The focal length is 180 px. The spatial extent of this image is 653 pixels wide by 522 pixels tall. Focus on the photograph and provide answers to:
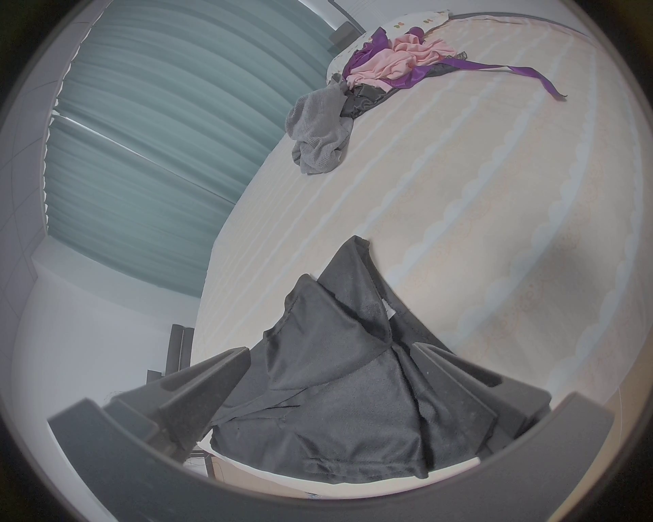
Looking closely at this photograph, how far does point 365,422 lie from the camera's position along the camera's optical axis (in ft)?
0.38

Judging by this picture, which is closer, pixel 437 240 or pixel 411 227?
pixel 437 240

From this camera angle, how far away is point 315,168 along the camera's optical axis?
0.33 meters

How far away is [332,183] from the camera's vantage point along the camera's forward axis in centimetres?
30.5

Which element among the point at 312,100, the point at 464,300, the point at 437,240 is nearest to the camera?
the point at 464,300

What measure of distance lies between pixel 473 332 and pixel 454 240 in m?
0.08

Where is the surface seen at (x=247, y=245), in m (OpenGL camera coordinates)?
(-0.264, 0.055, -0.563)

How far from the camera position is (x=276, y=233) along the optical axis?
402 mm

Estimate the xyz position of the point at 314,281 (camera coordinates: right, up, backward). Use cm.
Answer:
(-1.5, -2.6, -22.3)

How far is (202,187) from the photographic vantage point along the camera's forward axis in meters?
1.33

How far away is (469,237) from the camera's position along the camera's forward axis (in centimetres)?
12.5

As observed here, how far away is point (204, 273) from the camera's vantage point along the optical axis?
6.565 ft

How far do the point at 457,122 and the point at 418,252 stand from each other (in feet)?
0.63

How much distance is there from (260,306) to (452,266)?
1.074 feet

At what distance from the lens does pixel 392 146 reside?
0.752 ft

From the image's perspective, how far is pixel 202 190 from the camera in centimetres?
134.4

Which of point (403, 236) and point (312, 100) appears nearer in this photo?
point (403, 236)

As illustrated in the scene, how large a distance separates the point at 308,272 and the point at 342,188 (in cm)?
14.7

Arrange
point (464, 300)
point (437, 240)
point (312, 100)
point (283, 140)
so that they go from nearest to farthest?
point (464, 300) < point (437, 240) < point (312, 100) < point (283, 140)

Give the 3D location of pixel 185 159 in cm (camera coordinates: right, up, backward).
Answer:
(-119.9, 87.0, -111.0)

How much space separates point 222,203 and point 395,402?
1.85m

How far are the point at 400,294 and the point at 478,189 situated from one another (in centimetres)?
12.8

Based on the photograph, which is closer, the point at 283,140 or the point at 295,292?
the point at 295,292
